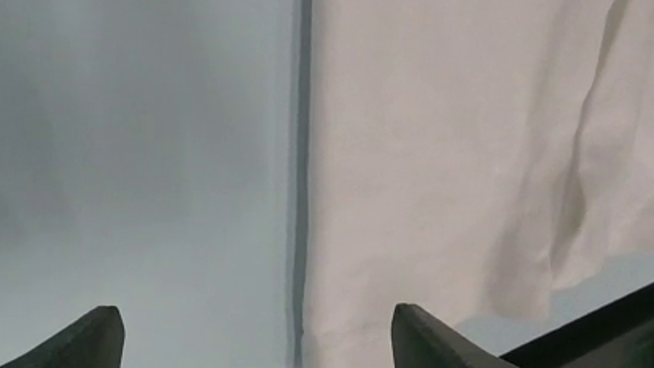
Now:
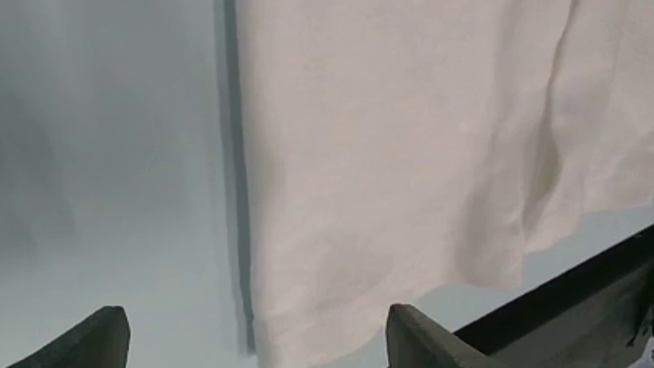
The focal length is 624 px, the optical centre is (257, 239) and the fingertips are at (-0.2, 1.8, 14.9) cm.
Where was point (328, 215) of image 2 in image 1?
[376, 241]
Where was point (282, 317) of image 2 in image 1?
[330, 334]
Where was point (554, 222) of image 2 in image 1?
[580, 261]
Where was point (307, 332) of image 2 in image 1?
[351, 350]
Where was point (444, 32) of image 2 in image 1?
[485, 85]
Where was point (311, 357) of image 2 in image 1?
out of view
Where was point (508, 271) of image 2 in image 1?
[537, 305]
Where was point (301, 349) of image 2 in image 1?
[344, 366]
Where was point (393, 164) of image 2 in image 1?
[435, 199]
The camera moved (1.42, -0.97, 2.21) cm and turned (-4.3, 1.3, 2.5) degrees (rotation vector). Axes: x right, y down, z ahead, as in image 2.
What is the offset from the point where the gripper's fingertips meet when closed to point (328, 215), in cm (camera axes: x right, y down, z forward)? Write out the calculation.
Match in image 1: (376, 241)
Lens distortion: small
Corrected for the turn = (376, 241) rotated by (4.3, -1.3, -2.5) degrees = (361, 189)
Parallax in x = 361 - 328 = 33 px
Pixels from centre = 361 - 257 = 104 px
Depth = (focal length * move right - pixels from centre * move ahead) / parallax = (624 * 1.42 - 104 * 2.21) / 33 = (886.08 - 229.84) / 33 = 656.24 / 33 = 19.9 cm
Right of the camera = (x - centre x) * depth / focal length = (328 - 257) * 19.9 / 624 = 2.3 cm
Down from the camera = (y - centre y) * depth / focal length = (215 - 239) * 19.9 / 624 = -0.8 cm
Offset = (right, down, depth) - fingertips = (2.3, -0.8, 19.9) - (-0.2, 1.8, 14.9) = (2.5, -2.6, 5.0) cm
Would closing now pinch that exact spot? no
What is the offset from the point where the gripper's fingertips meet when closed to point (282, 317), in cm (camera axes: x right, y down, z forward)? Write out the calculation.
Match in image 1: (330, 334)
Lens distortion: small
Corrected for the turn = (330, 334) rotated by (4.3, -1.3, -2.5) degrees = (318, 283)
Parallax in x = 318 - 282 = 36 px
Pixels from centre = 318 - 257 = 61 px
Depth = (focal length * move right - pixels from centre * move ahead) / parallax = (624 * 1.42 - 61 * 2.21) / 36 = (886.08 - 134.81) / 36 = 751.27 / 36 = 20.9 cm
Right of the camera = (x - centre x) * depth / focal length = (282 - 257) * 20.9 / 624 = 0.8 cm
Down from the camera = (y - centre y) * depth / focal length = (317 - 239) * 20.9 / 624 = 2.6 cm
Offset = (right, down, depth) - fingertips = (0.8, 2.6, 20.9) - (-0.2, 1.8, 14.9) = (1.0, 0.8, 6.0) cm
Would closing now pinch that exact spot? no
